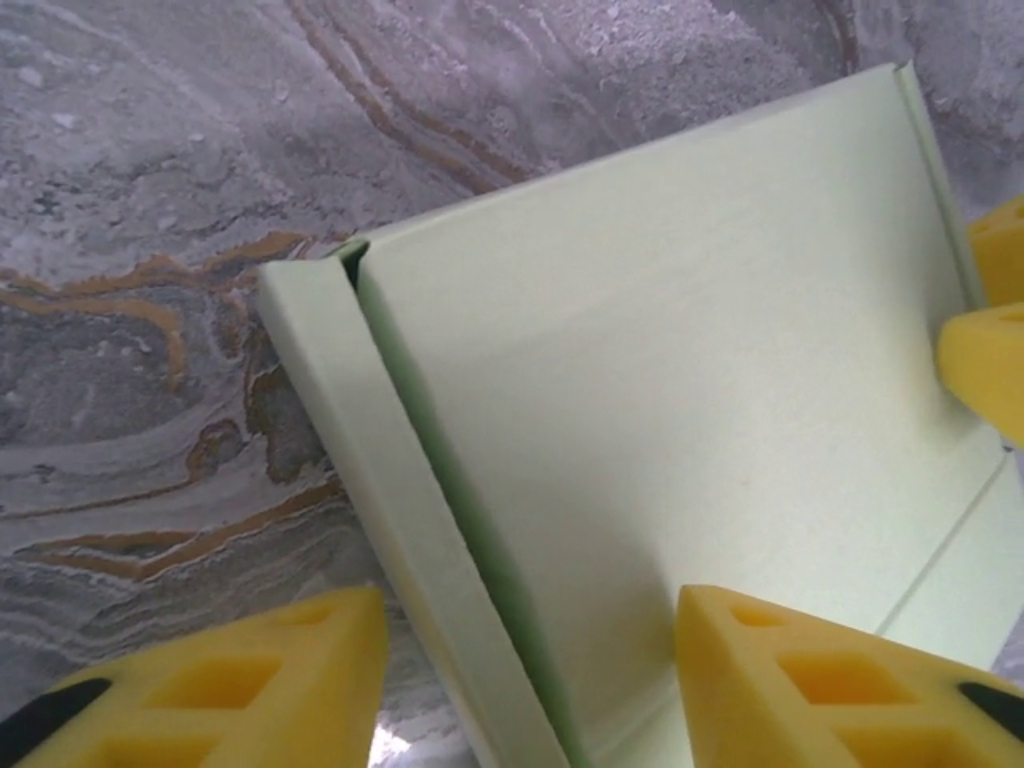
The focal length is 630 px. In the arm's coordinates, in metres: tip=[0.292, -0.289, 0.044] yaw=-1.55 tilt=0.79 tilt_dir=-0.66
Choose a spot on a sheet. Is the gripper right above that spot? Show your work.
Sheet: pixel (672, 352)
Going straight down, the gripper lands at: (528, 621)
Error right in the picture ~ 0.017 m
Error up in the picture ~ 0.040 m
Picture right, in the arm's axes = (cos(yaw), sin(yaw)) = (cos(-1.55), sin(-1.55)) = (0.021, -1.000)
Picture up, in the arm's axes = (-sin(yaw), cos(yaw)) = (1.000, 0.021)
Move = error right * picture right + error up * picture up = 0.017 * (0.021, -1.000) + 0.040 * (1.000, 0.021) = (0.040, -0.016) m
Target = tip + move = (0.292, -0.289) + (0.040, -0.016) = (0.332, -0.305) m
Distance to move = sqrt(0.040**2 + (-0.016)**2) = 0.043 m
Lined up (within 0.02 m)? 0.043 >= 0.02, so no
